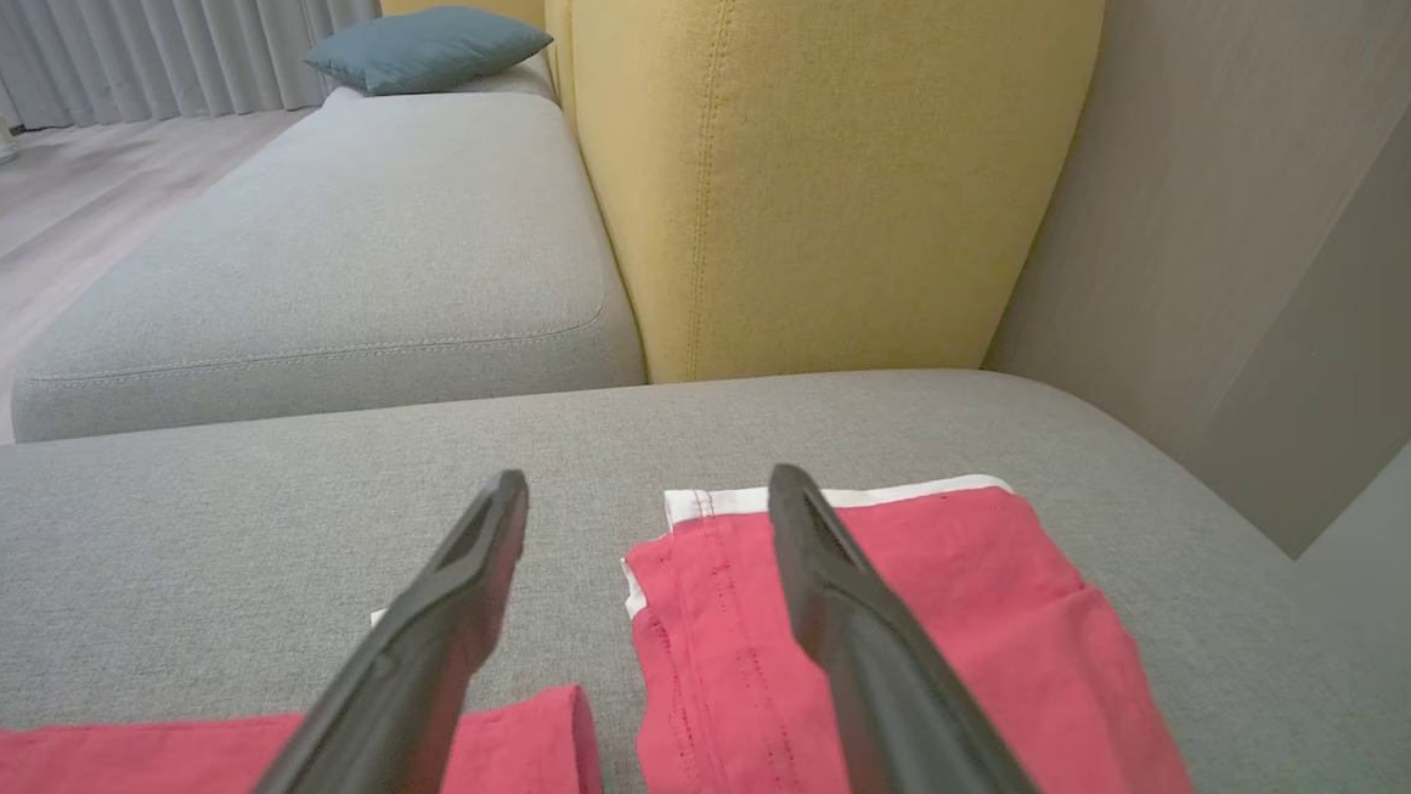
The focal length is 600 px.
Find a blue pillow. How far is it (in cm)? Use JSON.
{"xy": [435, 48], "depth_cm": 134.7}
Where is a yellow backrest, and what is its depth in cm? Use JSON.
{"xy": [829, 96], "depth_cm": 38.1}
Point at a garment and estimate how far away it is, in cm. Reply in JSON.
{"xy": [738, 735], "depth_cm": 16.1}
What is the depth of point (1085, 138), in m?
0.44
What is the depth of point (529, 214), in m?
0.70
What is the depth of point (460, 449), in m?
0.33
